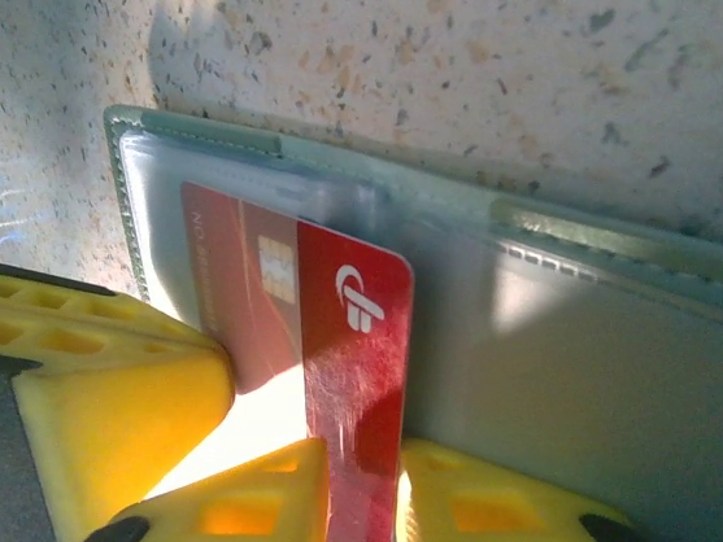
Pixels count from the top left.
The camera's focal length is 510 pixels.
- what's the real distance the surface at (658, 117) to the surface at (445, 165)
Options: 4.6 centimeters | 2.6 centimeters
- 2.6 centimeters
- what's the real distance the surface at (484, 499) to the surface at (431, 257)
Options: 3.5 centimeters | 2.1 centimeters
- 3.5 centimeters
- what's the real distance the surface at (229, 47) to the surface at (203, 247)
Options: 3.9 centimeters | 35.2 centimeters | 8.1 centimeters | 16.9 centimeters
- 3.9 centimeters
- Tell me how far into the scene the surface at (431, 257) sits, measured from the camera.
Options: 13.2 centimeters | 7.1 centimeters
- 7.1 centimeters
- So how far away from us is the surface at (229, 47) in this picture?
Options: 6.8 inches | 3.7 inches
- 3.7 inches
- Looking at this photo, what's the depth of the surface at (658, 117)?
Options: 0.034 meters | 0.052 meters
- 0.052 meters
